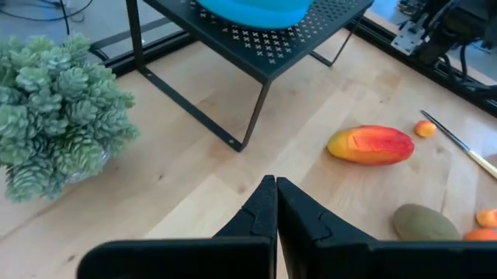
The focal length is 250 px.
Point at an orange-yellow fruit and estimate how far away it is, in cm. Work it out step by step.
Pixel: (370, 144)
Endpoints: (328, 145), (413, 145)
Size in pixels = 413 - 328 = 85 px
True size ≈ 11.8 cm
Depth = focal length × true size / size in pixels = 250 × 11.8 / 85 = 34.7 cm
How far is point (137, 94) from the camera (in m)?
0.358
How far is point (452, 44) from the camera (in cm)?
54.2
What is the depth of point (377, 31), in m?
0.633
